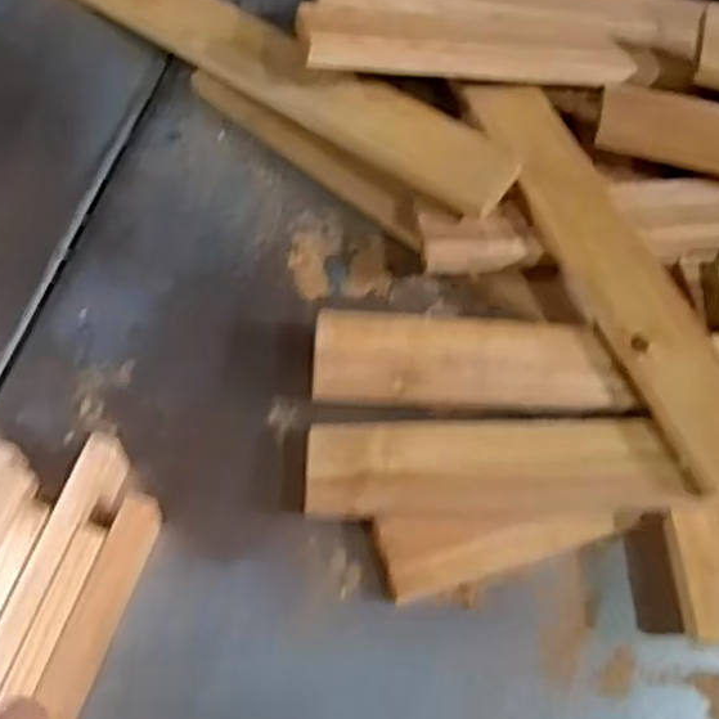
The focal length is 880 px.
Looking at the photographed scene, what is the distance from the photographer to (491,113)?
27.96 inches

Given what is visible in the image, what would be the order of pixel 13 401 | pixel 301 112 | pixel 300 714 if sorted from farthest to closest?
pixel 301 112 → pixel 13 401 → pixel 300 714

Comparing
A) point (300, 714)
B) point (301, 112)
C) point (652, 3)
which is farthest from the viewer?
point (652, 3)

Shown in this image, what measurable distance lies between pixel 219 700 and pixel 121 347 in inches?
10.25

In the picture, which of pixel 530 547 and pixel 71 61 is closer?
pixel 530 547

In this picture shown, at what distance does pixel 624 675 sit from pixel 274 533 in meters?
0.256

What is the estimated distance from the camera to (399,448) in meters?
0.617

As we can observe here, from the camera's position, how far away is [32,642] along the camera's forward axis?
0.535 metres

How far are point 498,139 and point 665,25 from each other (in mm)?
222

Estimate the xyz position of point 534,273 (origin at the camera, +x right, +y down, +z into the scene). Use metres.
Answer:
(0.142, -0.072, 0.714)

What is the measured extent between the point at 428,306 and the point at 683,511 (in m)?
0.242

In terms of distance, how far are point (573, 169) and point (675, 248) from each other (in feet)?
0.353

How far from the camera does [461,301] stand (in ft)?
2.349

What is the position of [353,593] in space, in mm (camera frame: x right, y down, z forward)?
(-4, 157, 616)

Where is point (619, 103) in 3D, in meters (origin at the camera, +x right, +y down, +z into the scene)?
(0.220, -0.218, 0.734)

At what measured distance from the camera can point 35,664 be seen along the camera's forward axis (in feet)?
1.740

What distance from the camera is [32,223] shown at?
0.718 m

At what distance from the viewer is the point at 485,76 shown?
729mm

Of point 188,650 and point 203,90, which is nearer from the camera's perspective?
point 188,650

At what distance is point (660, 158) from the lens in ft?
2.416

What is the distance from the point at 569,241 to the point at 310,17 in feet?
0.879

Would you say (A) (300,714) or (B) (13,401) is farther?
(B) (13,401)

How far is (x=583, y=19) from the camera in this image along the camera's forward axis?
0.769 metres
